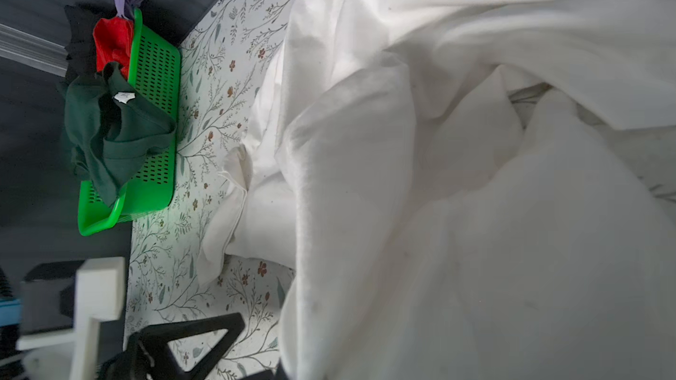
Q1. i wonder if the cloth seen at (117, 132) is wider than 0.09 m
Answer in JSON.
A1. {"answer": true}

Q2. Distance of the cloth seen at (117, 132) from the lens, in m? Answer in JSON.
A2. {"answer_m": 0.49}

Q3. In this picture, how far from the camera is the green basket seen at (145, 196), in m? Answer in JSON.
A3. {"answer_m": 0.52}

